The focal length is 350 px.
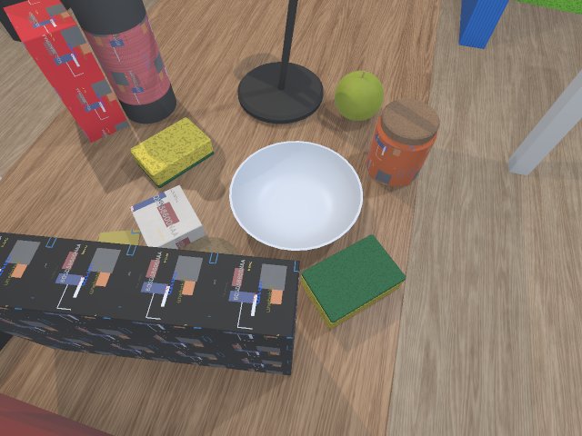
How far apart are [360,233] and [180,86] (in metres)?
0.421

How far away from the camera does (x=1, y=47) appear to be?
6.677 ft

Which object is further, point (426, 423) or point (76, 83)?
point (426, 423)

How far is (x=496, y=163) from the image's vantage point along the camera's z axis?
161.3 centimetres

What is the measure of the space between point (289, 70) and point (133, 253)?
1.599 feet

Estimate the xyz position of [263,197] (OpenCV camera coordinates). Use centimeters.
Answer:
(-4.0, -2.9, 51.0)

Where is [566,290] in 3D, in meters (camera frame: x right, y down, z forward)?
(1.015, 0.266, 1.304)

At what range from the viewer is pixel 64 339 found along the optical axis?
0.336m

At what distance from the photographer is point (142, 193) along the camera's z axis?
51.9cm

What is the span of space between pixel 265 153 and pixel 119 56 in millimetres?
238

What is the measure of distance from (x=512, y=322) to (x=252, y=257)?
4.304ft

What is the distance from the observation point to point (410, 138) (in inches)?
17.36

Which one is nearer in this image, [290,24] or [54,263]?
[54,263]

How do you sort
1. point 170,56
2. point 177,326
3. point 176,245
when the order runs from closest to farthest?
point 177,326 → point 176,245 → point 170,56

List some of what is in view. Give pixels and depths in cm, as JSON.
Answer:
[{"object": "sponge", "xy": [351, 281], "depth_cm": 41.4}, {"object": "jar", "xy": [402, 142], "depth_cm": 44.9}, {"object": "box", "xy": [150, 302], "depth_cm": 24.6}]

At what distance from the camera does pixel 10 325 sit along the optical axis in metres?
0.302

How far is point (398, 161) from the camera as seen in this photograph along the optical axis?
47.4cm

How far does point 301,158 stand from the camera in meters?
0.524
